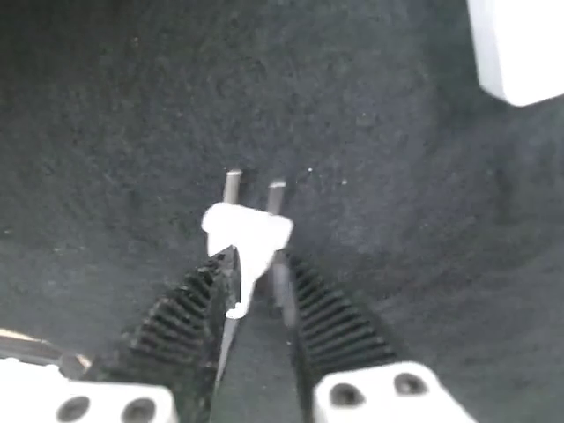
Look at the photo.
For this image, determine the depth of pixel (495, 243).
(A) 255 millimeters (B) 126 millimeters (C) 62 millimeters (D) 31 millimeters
B
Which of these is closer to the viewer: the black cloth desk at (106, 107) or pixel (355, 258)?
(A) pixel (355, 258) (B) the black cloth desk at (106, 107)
B
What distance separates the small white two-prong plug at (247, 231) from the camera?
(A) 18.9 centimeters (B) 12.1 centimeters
B
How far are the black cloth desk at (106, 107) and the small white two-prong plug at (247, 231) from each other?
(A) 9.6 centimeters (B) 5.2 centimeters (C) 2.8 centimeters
B
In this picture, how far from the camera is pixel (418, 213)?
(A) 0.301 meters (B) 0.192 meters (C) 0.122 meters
C
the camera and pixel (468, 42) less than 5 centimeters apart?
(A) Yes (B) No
B
